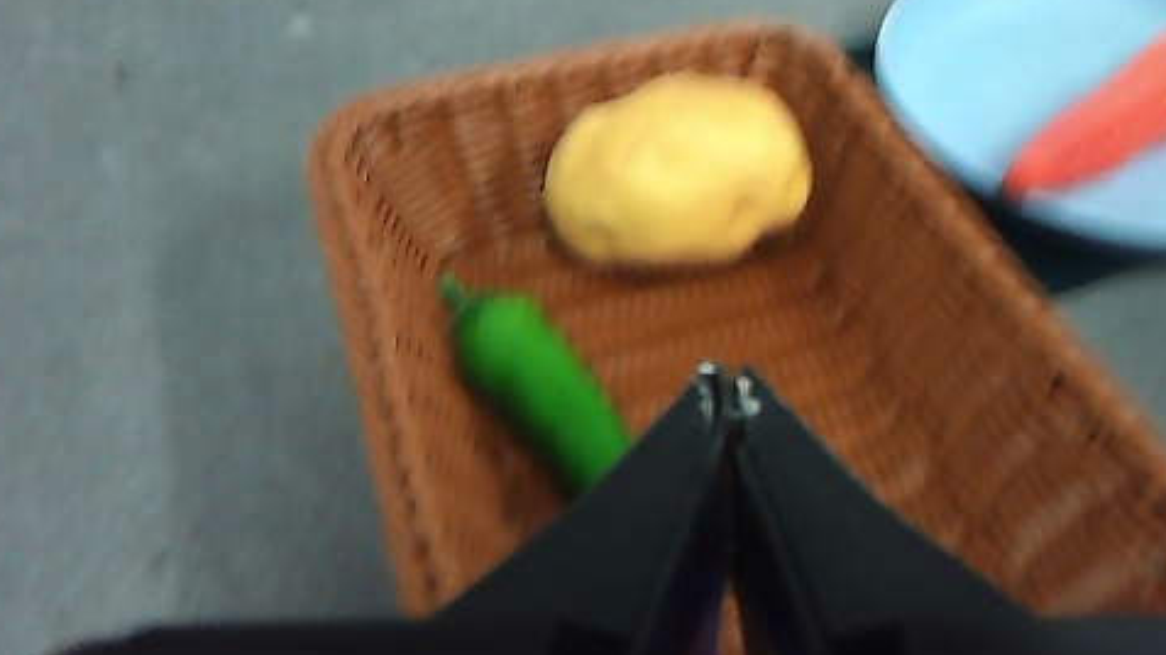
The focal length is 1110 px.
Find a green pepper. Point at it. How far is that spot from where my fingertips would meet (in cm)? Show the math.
Where the fingertips would meet: at (726, 406), depth ≈ 13.3 cm
Green pepper: at (541, 377), depth ≈ 32.5 cm
Forward = object depth - fingertip depth = 32.5 - 13.3 = 19.2 cm
Right of the fingertips ≈ -5.4 cm
Down from the fingertips ≈ 3.0 cm
Total distance = √(forward² + right² + down²) = √(19.2² + (-5.4)² + 3.0²) = 20.2 cm
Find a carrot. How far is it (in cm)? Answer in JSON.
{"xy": [1125, 106], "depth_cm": 46.6}
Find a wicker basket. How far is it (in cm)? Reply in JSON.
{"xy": [370, 169], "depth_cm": 37.1}
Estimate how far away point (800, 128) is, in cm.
42.1
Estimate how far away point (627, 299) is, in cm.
39.0
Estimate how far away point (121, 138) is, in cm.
45.4
